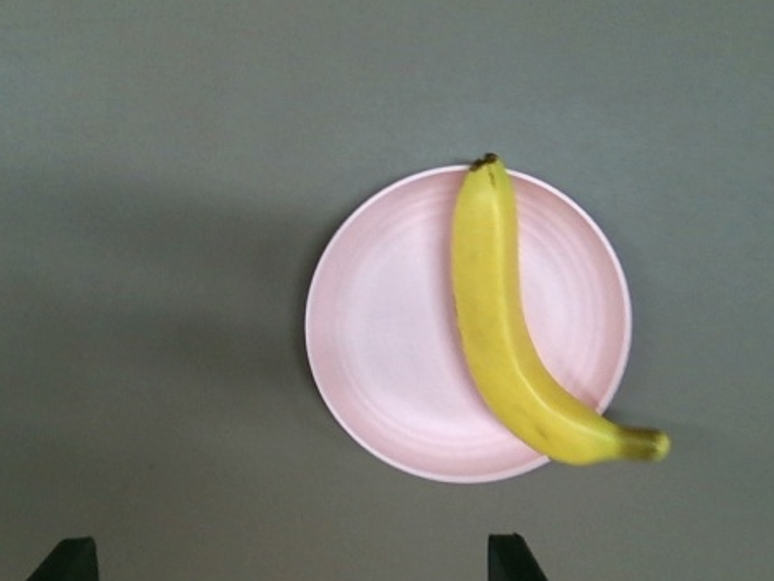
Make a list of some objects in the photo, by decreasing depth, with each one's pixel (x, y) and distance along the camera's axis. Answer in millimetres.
pink plate: [383, 347], 422 mm
yellow banana: [504, 364], 384 mm

